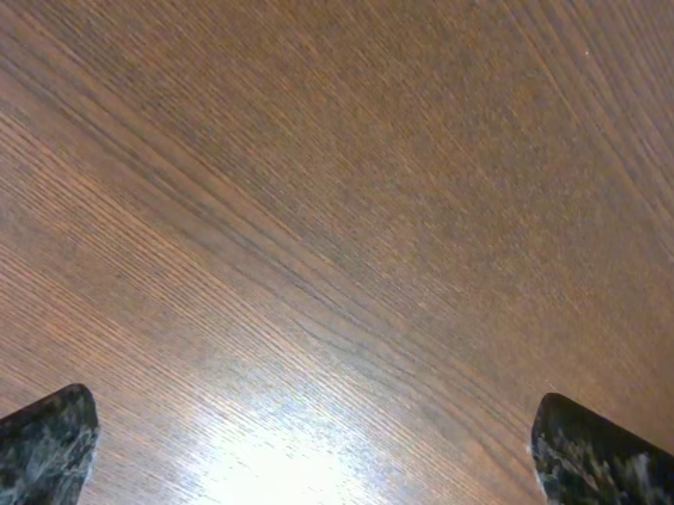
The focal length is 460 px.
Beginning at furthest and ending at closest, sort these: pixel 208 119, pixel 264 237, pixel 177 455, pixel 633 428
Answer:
pixel 633 428 → pixel 177 455 → pixel 264 237 → pixel 208 119

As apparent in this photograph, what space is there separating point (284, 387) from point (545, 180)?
173 mm

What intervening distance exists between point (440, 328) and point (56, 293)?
0.615ft

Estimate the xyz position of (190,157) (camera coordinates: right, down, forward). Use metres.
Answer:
(-0.062, -0.040, 0.191)

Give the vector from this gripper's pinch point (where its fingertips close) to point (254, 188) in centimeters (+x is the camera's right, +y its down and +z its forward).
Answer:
(-3.3, -6.2, 10.7)

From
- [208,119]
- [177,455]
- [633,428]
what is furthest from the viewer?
[633,428]

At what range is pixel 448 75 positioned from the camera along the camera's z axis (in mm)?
209

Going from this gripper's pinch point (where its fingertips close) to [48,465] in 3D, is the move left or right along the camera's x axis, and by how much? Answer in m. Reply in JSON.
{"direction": "left", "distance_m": 0.046}

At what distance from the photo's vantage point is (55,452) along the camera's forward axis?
78 mm

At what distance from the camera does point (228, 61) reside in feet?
0.60

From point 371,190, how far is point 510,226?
0.263 ft

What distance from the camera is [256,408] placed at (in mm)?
235

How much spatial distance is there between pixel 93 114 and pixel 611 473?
197mm

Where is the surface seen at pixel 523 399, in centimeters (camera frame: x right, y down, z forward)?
(11.3, 8.9, 27.9)

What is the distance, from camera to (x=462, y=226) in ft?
0.77

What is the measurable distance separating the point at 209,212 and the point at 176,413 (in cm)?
10.4

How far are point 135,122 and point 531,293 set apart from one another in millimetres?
218

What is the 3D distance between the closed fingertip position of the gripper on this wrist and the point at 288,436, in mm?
166

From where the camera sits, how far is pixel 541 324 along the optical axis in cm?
26.5

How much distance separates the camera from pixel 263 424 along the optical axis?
23.9 cm

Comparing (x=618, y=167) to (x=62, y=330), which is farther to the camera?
(x=618, y=167)

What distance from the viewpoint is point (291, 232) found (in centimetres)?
21.2

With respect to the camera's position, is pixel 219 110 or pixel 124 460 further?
pixel 124 460

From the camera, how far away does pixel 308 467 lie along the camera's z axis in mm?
255

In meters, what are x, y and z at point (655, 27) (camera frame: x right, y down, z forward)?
(0.157, -0.111, 0.227)

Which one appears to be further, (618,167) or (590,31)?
(618,167)

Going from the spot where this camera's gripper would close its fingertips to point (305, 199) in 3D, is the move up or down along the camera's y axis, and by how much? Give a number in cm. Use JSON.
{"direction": "up", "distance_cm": 5.8}
